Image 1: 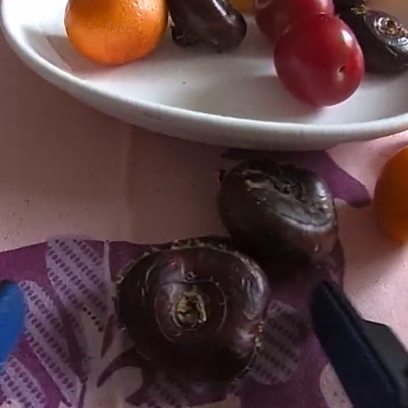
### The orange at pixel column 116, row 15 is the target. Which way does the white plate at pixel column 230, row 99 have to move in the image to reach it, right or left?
left

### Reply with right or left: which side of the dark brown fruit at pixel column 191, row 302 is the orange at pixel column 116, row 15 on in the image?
left

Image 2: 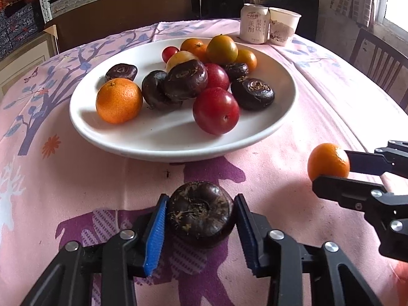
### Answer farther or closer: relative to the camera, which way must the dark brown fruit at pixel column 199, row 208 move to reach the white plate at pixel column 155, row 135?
farther

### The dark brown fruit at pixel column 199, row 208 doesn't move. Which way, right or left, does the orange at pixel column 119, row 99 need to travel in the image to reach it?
right

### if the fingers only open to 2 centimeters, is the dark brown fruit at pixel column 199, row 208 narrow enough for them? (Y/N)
N

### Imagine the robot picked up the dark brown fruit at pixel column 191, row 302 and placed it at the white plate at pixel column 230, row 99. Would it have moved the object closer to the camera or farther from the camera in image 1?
farther

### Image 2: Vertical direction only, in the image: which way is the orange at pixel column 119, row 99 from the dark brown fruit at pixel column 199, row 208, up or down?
up

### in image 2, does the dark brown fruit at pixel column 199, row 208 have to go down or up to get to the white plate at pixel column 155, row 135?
up

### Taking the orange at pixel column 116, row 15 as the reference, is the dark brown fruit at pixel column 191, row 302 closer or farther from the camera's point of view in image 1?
closer

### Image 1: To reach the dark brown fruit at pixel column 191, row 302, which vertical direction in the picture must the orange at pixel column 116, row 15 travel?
down

